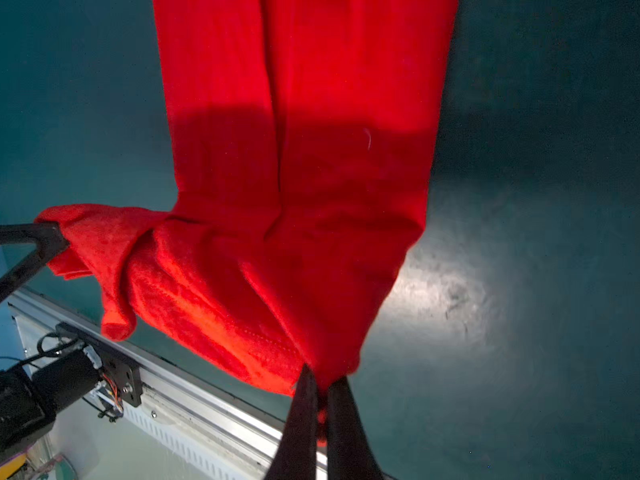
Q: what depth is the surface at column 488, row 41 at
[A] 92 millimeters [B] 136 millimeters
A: [B] 136 millimeters
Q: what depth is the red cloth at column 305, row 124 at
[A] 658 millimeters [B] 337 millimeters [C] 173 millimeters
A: [C] 173 millimeters
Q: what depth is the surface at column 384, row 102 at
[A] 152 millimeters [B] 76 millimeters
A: [A] 152 millimeters
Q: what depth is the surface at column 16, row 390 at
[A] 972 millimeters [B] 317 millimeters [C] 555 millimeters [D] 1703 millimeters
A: [B] 317 millimeters
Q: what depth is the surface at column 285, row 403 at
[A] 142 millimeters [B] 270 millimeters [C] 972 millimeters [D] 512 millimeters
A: [B] 270 millimeters
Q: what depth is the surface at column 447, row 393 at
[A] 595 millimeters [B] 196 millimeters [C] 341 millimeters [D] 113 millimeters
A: [B] 196 millimeters
